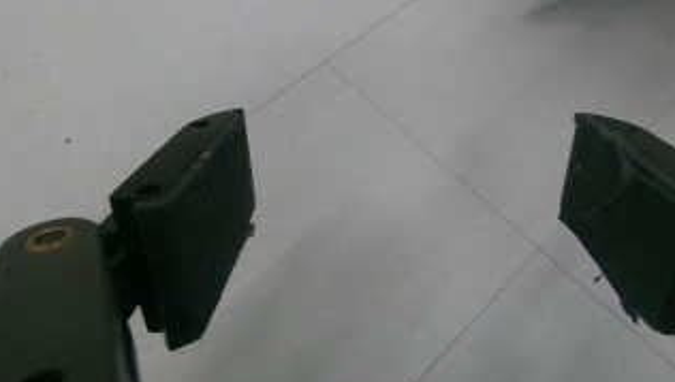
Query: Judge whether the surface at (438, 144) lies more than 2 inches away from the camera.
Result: Yes
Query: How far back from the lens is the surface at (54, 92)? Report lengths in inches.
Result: 6.3 inches
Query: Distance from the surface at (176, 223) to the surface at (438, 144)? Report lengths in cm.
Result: 9.0 centimetres
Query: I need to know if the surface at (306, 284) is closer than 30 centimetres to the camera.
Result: Yes
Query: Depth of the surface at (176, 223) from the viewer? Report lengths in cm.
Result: 7.7 centimetres
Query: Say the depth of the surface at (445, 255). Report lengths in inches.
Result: 5.0 inches
